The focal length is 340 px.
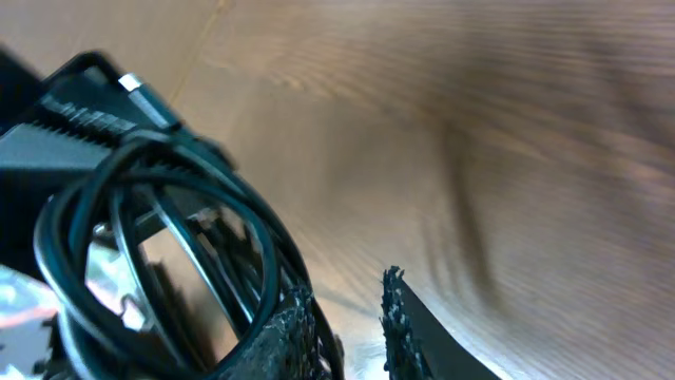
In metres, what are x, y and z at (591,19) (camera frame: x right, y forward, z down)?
(0.203, 0.268, -0.133)

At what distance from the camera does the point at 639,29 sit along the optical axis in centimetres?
24.4

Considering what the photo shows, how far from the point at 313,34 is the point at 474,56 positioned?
0.28m

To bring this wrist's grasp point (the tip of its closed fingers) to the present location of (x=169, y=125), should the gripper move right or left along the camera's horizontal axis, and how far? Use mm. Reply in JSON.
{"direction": "left", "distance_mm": 66}

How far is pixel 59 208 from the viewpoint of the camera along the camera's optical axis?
0.321ft

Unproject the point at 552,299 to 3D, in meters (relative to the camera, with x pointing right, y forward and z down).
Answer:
(0.147, 0.229, 0.075)

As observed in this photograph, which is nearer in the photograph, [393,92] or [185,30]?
[393,92]

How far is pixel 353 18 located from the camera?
18.66 inches

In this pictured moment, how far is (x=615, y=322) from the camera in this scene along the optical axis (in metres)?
0.21

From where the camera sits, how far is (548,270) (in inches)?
9.28

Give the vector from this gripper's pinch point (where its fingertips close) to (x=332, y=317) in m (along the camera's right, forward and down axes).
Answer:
(-0.001, 0.249, 0.095)

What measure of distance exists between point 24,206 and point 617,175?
320 mm

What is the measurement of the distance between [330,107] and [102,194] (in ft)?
1.20

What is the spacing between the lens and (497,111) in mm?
296

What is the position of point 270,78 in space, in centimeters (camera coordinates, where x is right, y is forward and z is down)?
(-10.7, 57.5, -18.5)

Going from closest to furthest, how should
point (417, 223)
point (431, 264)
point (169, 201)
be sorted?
point (169, 201) < point (431, 264) < point (417, 223)

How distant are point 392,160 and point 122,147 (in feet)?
0.90

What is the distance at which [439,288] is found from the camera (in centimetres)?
28.2

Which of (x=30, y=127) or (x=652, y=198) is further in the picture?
(x=652, y=198)

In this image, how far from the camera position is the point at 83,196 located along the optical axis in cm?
10.1

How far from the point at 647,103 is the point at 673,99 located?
0.040 ft

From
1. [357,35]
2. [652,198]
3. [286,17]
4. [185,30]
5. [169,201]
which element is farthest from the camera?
[185,30]

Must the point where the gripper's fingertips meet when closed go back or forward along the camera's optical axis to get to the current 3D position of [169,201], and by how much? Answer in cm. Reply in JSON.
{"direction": "forward", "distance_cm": 2.6}

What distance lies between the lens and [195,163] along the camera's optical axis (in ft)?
0.41

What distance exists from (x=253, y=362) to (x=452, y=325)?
0.800 ft

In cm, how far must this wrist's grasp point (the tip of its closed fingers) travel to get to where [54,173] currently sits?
11.2

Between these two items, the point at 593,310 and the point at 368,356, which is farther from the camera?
the point at 368,356
